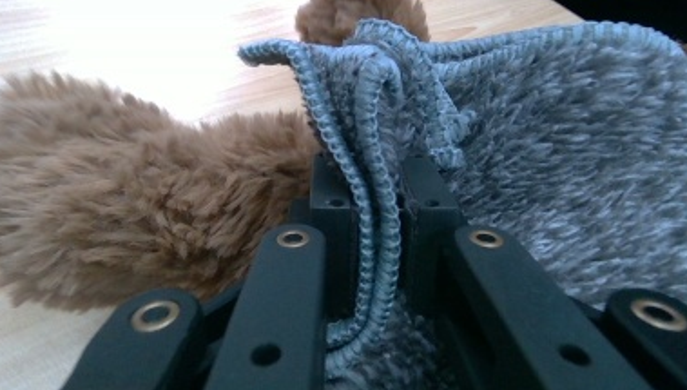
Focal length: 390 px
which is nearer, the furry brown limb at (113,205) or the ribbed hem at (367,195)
the ribbed hem

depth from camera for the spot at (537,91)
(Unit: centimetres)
12.8 cm

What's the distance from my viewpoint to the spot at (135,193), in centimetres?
12.5 cm

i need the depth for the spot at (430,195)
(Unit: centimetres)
8.7 cm

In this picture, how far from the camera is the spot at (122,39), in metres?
0.275 m

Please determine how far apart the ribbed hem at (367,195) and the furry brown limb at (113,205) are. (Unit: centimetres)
8.4 cm

